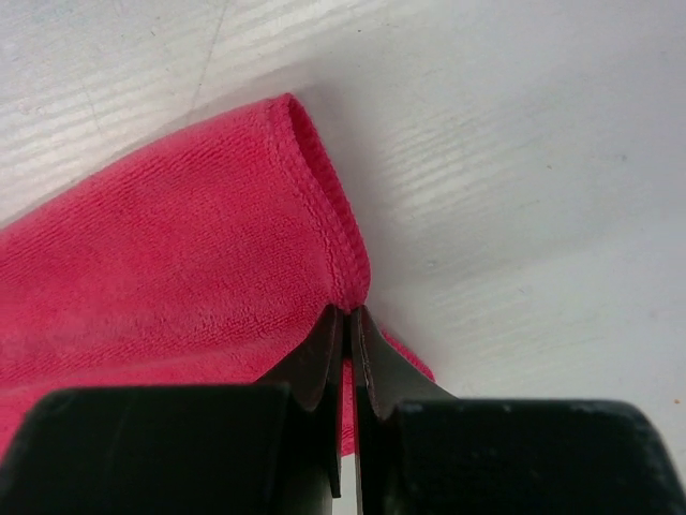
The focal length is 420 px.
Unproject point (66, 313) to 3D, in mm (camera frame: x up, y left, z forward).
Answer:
(-19, 107, 157)

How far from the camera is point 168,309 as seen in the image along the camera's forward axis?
0.515ft

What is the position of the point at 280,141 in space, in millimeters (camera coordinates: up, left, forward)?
(37, 21, 127)

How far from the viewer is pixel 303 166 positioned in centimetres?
13.0

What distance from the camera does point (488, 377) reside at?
0.599 ft

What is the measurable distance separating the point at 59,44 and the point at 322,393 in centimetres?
12.9

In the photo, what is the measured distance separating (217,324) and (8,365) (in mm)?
86

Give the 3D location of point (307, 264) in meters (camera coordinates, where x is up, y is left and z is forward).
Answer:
(0.000, 0.016, 0.150)

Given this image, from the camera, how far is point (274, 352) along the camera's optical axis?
0.541ft

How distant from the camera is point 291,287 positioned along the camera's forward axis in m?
0.15

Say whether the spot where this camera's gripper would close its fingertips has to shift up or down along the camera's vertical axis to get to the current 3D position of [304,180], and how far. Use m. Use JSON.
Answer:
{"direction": "up", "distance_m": 0.044}

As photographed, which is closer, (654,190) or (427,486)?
(427,486)

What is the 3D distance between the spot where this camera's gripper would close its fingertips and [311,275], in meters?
0.02

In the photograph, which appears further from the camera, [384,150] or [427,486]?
[384,150]

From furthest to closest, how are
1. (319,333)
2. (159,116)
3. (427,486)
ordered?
(159,116), (319,333), (427,486)

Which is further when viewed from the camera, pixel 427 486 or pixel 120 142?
pixel 120 142

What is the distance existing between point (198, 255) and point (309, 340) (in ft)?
0.21

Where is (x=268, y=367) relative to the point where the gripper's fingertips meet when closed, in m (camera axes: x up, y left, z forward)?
(-0.023, 0.032, 0.018)

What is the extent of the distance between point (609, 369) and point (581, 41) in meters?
0.13

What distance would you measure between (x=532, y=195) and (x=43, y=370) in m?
0.20

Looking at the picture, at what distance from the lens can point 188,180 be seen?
0.444ft

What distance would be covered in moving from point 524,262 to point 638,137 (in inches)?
2.17

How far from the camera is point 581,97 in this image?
5.27 inches

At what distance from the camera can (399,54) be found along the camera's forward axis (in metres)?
0.13

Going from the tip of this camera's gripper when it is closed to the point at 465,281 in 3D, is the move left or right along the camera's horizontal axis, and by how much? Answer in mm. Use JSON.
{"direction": "right", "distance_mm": 45}

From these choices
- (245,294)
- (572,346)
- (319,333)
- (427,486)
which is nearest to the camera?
(427,486)

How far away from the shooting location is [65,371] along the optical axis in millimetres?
167
